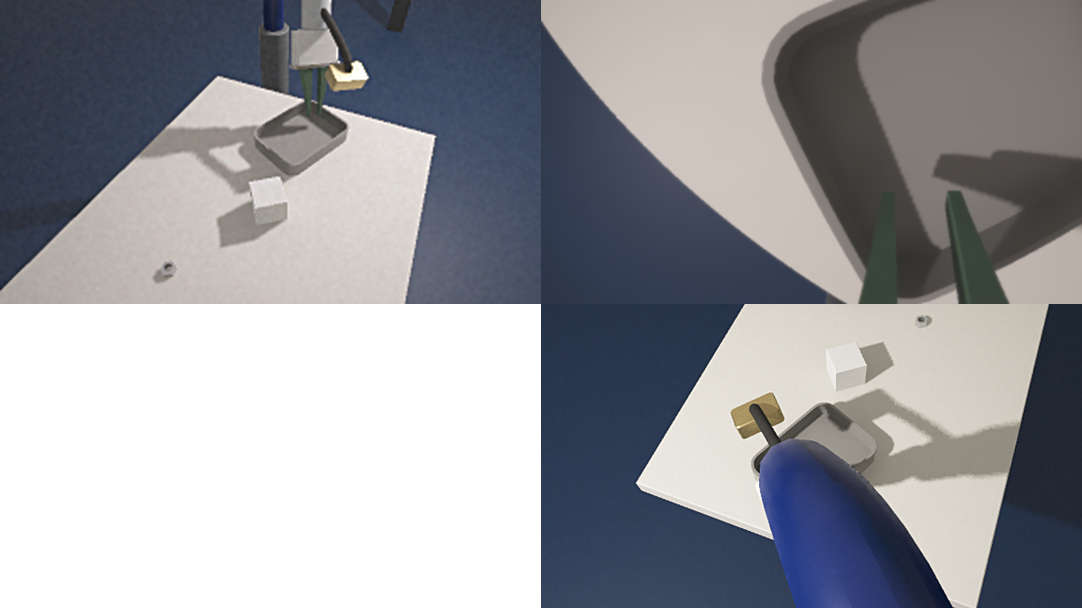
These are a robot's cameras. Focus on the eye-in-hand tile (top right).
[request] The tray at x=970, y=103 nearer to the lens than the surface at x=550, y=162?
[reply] yes
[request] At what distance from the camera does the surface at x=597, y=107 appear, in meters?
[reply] 0.907 m
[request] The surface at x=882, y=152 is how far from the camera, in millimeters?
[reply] 131 mm
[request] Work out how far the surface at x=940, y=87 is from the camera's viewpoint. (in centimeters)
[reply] 12.1 cm
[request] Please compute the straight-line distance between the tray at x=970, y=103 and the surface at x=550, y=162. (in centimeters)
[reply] 142.6 cm
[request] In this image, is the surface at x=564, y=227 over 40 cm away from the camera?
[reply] yes
